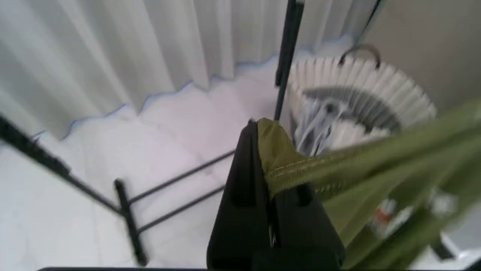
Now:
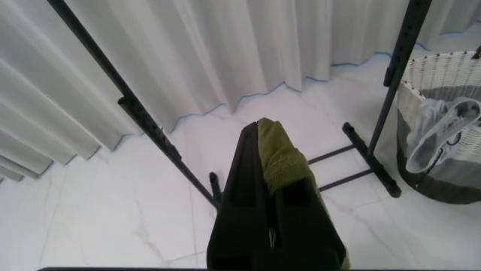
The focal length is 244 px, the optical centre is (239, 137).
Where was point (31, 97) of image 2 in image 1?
out of view
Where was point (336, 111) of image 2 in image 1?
[241, 109]
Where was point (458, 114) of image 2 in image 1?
[328, 112]
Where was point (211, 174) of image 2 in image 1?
[116, 181]
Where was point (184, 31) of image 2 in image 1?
[69, 22]
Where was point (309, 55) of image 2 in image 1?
[213, 54]
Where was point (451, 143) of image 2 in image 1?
[324, 136]
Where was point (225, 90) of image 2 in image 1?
[128, 90]
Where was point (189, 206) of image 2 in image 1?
[91, 221]
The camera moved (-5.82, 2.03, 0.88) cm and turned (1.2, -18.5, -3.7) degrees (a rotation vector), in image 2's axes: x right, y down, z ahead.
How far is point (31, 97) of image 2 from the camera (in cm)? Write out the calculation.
Same point in image 1: out of view, so can't triangulate
Depth ≈ 119.8 cm
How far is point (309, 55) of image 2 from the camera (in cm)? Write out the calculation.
Same point in image 1: (213, 54)
Lens distortion: small
Corrected for the turn = (213, 54) rotated by (-1.2, 18.5, 3.7) degrees = (298, 59)
Parallax in x = 298 − 309 = -11 px
Pixels from centre = 298 − 239 = 59 px
Depth = (focal length × move right − pixels from centre × move ahead) ÷ parallax = (244 × (-5.82) − 59 × 0.88) ÷ (-11) = (-1420.08 − 51.92) ÷ (-11) = -1472 ÷ (-11) = 133.8 cm
